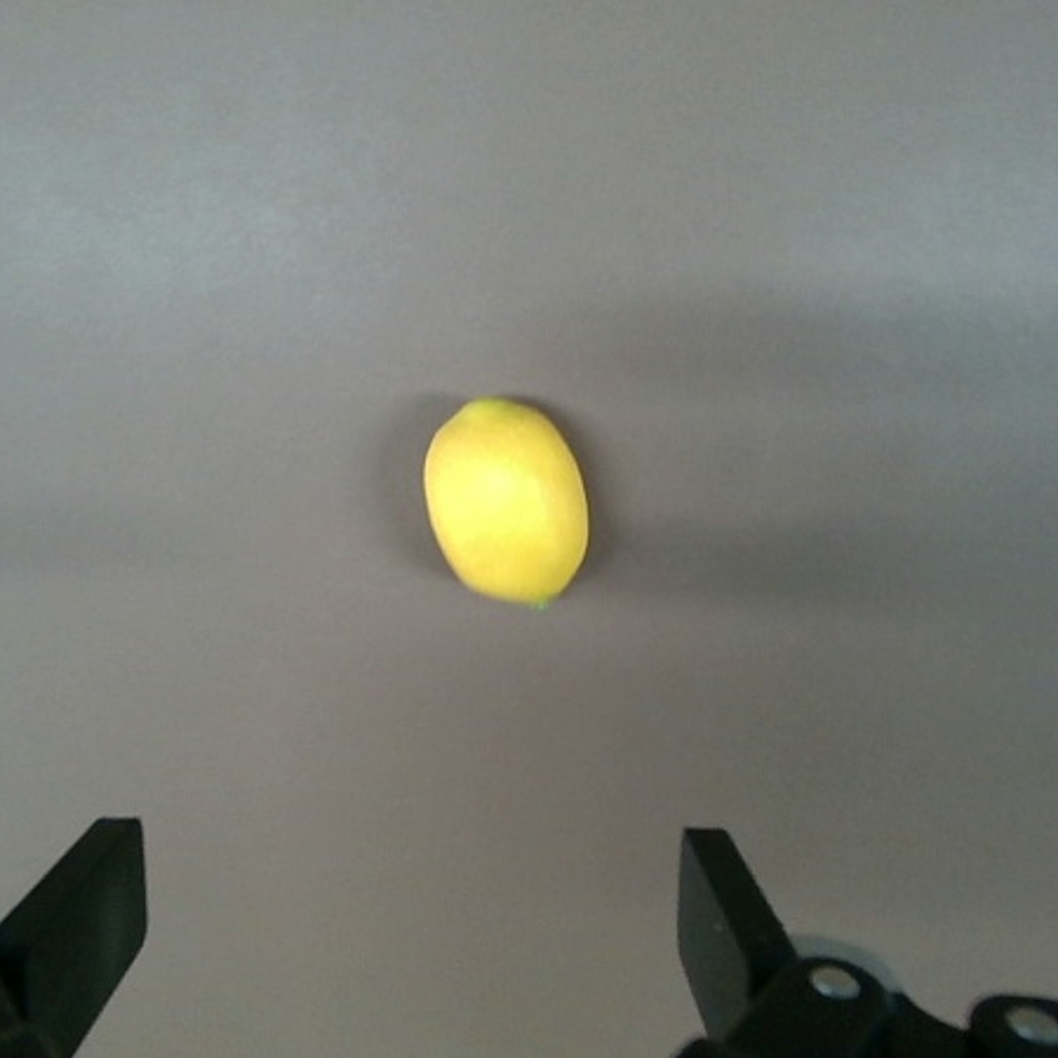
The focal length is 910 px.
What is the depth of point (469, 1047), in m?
0.477
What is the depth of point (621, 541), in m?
0.404
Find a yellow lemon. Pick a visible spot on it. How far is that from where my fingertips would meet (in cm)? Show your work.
Where the fingertips would meet: pixel (413, 871), depth ≈ 16.4 cm
Yellow lemon: pixel (506, 506), depth ≈ 33.9 cm
Forward = object depth - fingertip depth = 33.9 - 16.4 = 17.5 cm
Right of the fingertips ≈ 2.4 cm
Down from the fingertips ≈ -7.0 cm
Distance = √(forward² + right² + down²) = √(17.5² + 2.4² + (-7.0)²) = 19.0 cm
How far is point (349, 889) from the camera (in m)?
0.454
